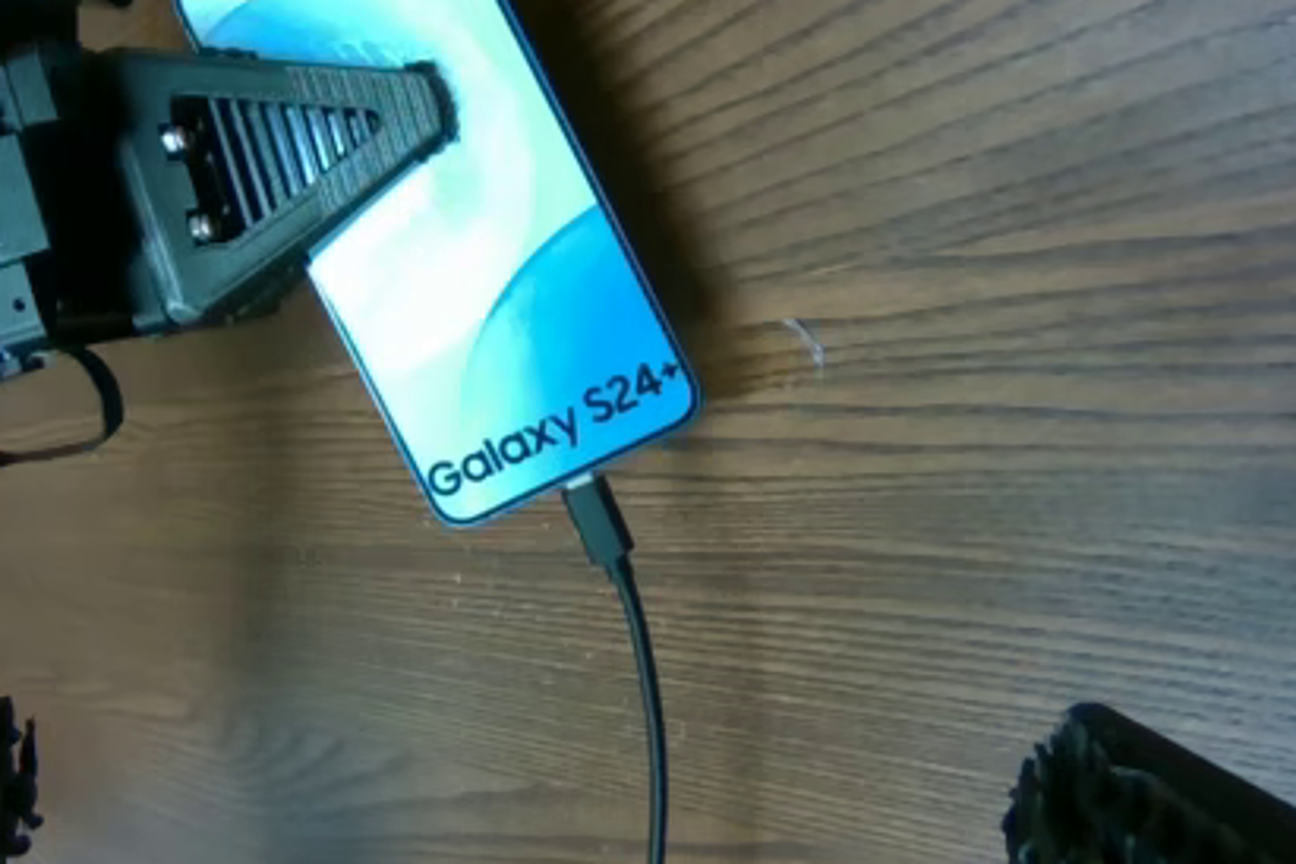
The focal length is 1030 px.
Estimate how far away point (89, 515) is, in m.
0.564
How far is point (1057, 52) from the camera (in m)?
0.206
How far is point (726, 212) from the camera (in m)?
0.264
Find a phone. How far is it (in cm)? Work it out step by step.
Position in the image: (480, 285)
Endpoints: (344, 227), (562, 119)
Span in the image = sqrt((562 - 344)^2 + (227 - 119)^2) = 243 px
Physical span ≈ 6.0 cm
Depth = focal length * physical span / span in the image = 1030 * 6.0 / 243 = 25.4 cm
